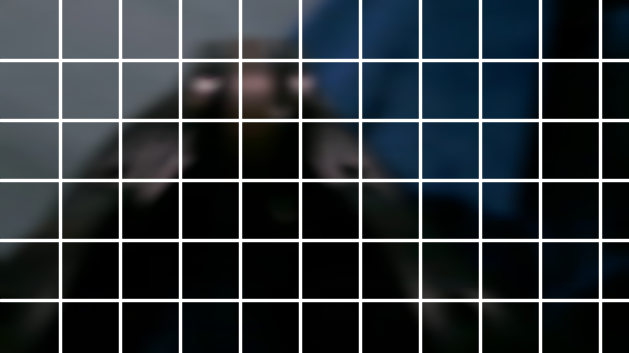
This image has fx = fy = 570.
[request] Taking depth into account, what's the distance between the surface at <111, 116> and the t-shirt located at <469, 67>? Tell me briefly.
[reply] 4.8 in or so.
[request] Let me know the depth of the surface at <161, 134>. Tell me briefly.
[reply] 3.7 in from the camera.
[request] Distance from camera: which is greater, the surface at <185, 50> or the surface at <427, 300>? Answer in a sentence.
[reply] I think the surface at <185, 50>.
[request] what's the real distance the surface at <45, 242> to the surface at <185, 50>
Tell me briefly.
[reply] 5.9 in or so.
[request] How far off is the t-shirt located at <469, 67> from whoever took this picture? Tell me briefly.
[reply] Roughly 7.5 in from the viewpoint.
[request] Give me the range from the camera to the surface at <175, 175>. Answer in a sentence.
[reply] I'd say 3.5 in.
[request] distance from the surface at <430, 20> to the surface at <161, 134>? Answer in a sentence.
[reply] The distance is about 5.1 in.
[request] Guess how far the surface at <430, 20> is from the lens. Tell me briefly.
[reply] Close to 7.7 in.
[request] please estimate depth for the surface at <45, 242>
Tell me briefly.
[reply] About 2.8 in from the camera.
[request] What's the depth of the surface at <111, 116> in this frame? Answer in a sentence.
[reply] It's roughly 7.6 in from the lens.
